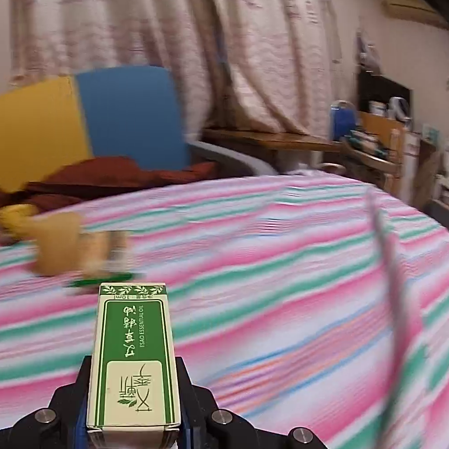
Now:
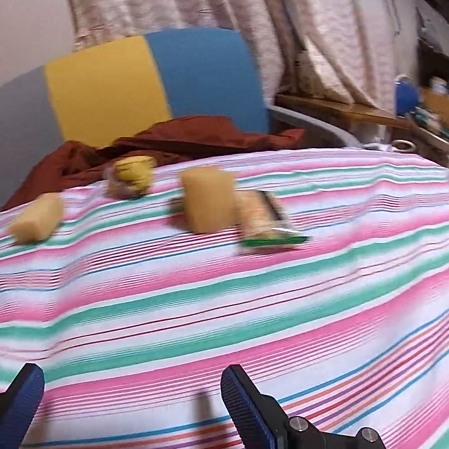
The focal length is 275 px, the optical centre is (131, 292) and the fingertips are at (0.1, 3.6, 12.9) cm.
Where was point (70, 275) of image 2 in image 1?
out of view
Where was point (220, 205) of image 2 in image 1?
[61, 251]
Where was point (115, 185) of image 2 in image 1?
[0, 232]
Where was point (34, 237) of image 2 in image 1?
out of view
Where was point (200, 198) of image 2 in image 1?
[45, 245]
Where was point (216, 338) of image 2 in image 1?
[18, 371]
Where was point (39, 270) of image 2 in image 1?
out of view
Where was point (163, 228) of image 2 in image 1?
[21, 272]
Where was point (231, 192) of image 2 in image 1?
[74, 237]
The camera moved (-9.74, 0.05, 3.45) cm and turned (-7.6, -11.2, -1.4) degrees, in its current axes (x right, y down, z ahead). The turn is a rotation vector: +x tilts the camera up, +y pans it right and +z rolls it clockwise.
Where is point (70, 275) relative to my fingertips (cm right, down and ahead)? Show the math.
Same point in image 1: out of view, so can't triangulate
Depth by eye ≈ 25.7 cm
Right of the camera = (x - centre x) * depth / focal length = (70 - 131) * 25.7 / 275 = -5.7 cm
Down from the camera = (y - centre y) * depth / focal length = (275 - 292) * 25.7 / 275 = -1.6 cm
Offset = (right, down, depth) - fingertips = (-5.7, -1.6, 25.7) - (0.1, 3.6, 12.9) = (-5.8, -5.2, 12.8) cm
Between the fingers? no
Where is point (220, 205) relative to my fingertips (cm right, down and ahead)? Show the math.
Same point in image 1: (61, 251)
Lens distortion: too large to triangulate
Depth by eye ≈ 23.4 cm
Right of the camera ≈ 8.2 cm
Down from the camera ≈ -7.9 cm
Offset = (right, down, depth) - fingertips = (8.2, -7.9, 23.4) - (0.1, 3.6, 12.9) = (8.1, -11.5, 10.5) cm
Between the fingers? no
